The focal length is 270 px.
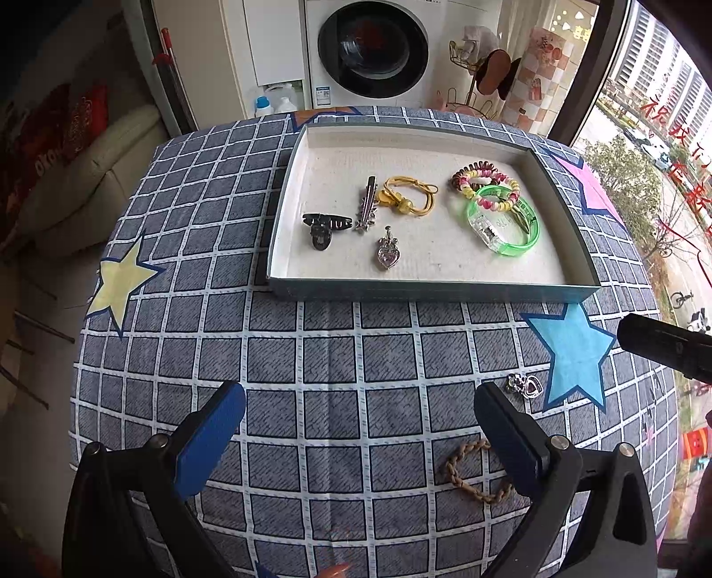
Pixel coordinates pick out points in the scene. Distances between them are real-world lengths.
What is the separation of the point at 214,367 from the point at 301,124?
330mm

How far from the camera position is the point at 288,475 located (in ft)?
0.515

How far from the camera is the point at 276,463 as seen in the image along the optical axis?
16.0cm

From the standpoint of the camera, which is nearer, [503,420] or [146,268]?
[503,420]

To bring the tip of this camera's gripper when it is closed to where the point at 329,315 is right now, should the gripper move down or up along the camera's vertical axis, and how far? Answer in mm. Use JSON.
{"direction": "up", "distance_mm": 26}

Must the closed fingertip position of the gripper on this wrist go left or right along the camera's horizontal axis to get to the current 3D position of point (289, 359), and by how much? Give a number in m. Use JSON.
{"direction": "left", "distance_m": 0.050}

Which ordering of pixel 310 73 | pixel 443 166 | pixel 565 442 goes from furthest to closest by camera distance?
pixel 310 73
pixel 443 166
pixel 565 442

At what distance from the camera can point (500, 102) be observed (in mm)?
944

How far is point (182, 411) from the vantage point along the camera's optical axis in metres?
0.170

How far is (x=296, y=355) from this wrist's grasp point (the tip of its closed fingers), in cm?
7.7

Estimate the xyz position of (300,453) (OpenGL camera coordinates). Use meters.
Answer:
(-0.040, -0.101, -0.164)

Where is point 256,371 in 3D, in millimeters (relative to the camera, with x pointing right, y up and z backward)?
(-74, -49, -186)

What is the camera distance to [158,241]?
0.779ft

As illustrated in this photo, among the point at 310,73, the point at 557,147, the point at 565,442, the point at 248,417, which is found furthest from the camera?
the point at 310,73

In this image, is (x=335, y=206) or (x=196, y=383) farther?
(x=335, y=206)

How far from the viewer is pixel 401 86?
2.874ft

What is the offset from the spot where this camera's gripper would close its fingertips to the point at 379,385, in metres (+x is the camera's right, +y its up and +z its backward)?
(0.015, -0.022, -0.054)

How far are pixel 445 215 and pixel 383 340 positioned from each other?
0.452 feet

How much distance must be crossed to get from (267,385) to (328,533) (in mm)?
117

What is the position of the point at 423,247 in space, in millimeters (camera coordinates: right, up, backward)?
(55, 49, -228)

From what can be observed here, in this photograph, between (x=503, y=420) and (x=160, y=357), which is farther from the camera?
(x=160, y=357)

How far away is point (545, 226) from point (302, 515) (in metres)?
0.354

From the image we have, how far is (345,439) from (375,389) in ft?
0.133

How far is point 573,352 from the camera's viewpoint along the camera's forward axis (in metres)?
0.193

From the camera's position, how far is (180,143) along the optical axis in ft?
1.041

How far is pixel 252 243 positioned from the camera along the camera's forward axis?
23.3cm
